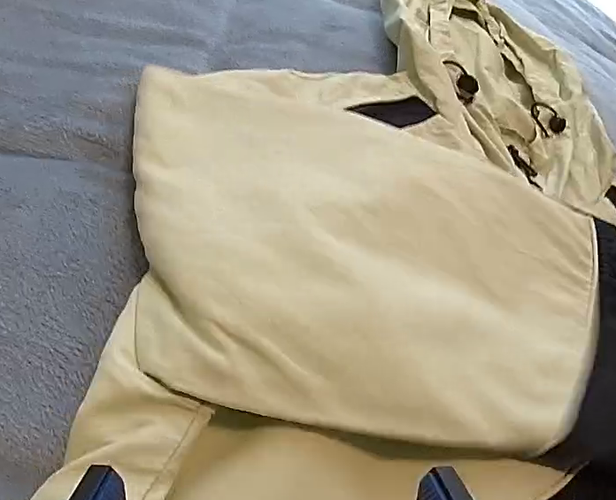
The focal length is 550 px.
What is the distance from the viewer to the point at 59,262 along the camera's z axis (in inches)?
8.18

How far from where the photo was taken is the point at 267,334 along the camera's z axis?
0.186 m

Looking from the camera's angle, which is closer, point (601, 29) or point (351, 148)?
point (351, 148)

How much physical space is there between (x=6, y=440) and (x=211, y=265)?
3.85 inches

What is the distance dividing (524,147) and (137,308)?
1.182ft

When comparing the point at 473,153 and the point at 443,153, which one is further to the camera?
the point at 473,153

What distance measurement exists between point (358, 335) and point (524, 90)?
39.4 cm

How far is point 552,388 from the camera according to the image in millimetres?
223

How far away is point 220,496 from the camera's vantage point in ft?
0.511

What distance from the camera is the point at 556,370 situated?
232mm

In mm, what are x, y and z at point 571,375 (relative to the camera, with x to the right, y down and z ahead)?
(127, 55, 233)

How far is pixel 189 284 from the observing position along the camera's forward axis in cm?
19.3

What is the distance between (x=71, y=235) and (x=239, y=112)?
0.383ft

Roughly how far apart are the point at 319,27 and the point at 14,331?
0.368m

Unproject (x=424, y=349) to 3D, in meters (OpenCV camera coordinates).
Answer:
(0.046, 0.038, 0.206)

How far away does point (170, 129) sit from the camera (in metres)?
0.266

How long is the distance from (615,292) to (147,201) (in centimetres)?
26.0

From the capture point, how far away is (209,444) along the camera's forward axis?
0.544 ft

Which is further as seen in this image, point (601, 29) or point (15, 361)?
point (601, 29)

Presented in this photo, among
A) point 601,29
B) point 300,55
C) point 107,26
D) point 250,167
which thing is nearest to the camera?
point 250,167

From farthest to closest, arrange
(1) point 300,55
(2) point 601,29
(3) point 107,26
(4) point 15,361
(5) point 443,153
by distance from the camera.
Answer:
(2) point 601,29 → (1) point 300,55 → (3) point 107,26 → (5) point 443,153 → (4) point 15,361

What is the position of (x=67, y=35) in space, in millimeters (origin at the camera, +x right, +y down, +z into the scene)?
(-161, -155, 331)

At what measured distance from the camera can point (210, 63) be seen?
1.179 feet
